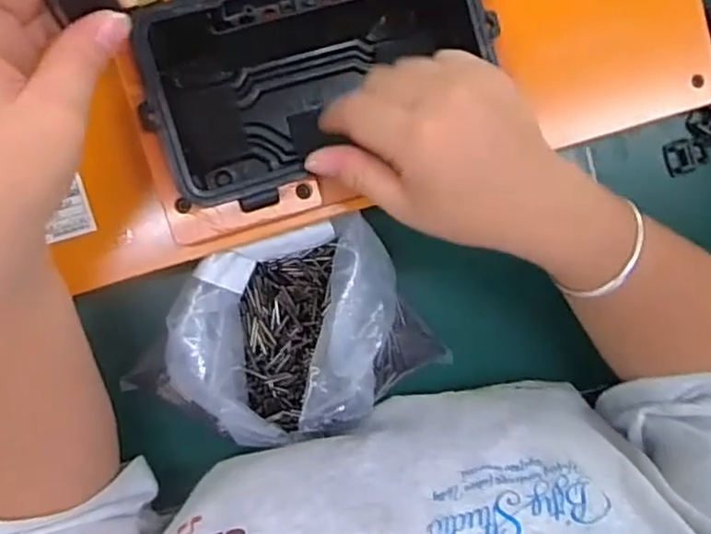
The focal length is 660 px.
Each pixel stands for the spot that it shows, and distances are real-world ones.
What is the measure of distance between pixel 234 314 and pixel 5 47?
0.19 m

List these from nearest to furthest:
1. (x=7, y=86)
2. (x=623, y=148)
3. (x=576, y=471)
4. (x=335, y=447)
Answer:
(x=7, y=86), (x=576, y=471), (x=335, y=447), (x=623, y=148)

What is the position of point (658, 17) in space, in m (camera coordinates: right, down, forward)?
(0.178, -0.147, 0.389)

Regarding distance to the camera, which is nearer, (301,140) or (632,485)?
(632,485)

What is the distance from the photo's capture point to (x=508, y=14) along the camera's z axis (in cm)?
38.4

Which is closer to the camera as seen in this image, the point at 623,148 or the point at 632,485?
the point at 632,485

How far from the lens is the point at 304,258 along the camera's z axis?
1.376 ft

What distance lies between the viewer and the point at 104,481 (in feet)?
1.19

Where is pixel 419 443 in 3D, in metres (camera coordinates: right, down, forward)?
(0.035, 0.095, 0.357)

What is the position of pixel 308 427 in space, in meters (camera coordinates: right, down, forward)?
(-0.029, 0.099, 0.406)

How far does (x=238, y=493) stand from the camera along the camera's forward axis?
349mm

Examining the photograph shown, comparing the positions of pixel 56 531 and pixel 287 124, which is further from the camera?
pixel 287 124

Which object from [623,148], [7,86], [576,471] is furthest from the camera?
[623,148]

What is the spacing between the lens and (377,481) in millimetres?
336

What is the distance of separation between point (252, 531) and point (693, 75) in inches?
13.99

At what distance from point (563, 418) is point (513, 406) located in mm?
29

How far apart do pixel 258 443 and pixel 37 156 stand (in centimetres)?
22.2

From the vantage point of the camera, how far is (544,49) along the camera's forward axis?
389 mm

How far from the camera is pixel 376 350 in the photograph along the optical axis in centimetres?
40.3

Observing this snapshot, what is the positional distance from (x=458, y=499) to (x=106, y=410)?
19.8 centimetres

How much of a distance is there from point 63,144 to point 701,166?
16.84 inches

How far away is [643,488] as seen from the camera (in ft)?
1.08

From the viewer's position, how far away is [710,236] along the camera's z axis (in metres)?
0.48
